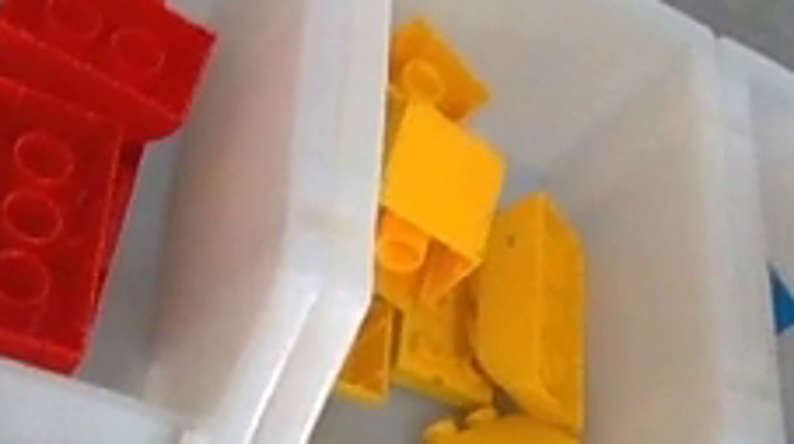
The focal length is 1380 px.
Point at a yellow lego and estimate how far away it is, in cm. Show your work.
Pixel: (533, 274)
Endpoints: (528, 197), (528, 414)
Span in the image = 414 - 197 = 217 px
Real span ≈ 6.4 cm
Depth = focal length × real span / span in the image = 1380 × 6.4 / 217 = 40.7 cm
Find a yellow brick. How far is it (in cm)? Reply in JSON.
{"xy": [431, 337], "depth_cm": 38.3}
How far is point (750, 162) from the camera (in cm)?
39.4
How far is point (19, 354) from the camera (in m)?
0.28
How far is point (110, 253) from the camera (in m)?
0.32
